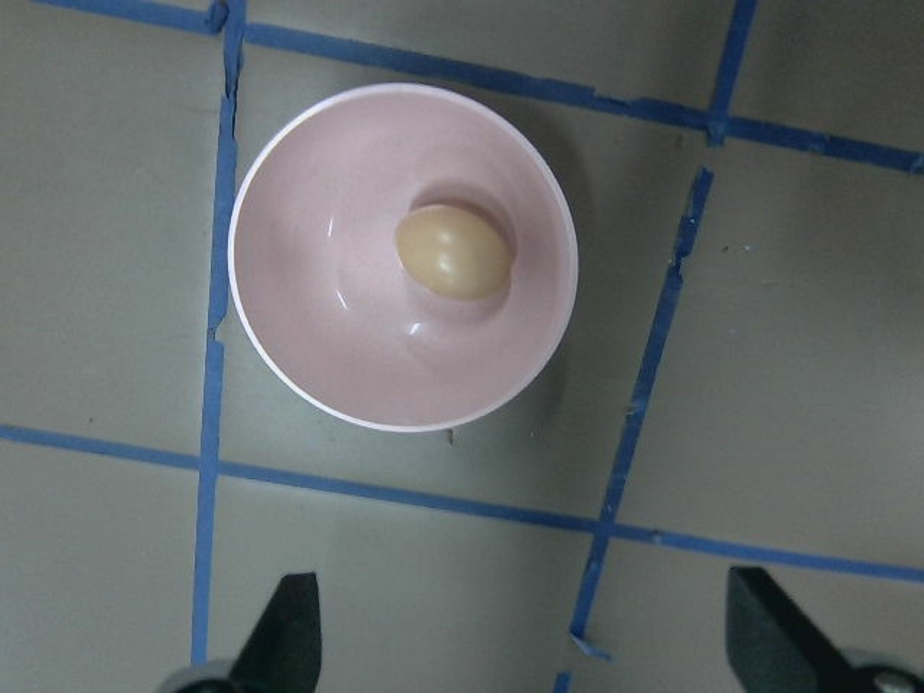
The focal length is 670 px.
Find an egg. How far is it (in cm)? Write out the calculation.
Pixel: (454, 253)
Endpoints: (395, 241), (512, 263)
Apparent span = sqrt((512 - 395)^2 + (263 - 241)^2) = 119 px
Actual span ≈ 5.7 cm
Depth = focal length * actual span / apparent span = 670 * 5.7 / 119 = 32.1 cm
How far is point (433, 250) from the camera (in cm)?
31.6
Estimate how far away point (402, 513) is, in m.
0.41
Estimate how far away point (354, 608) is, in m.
0.43
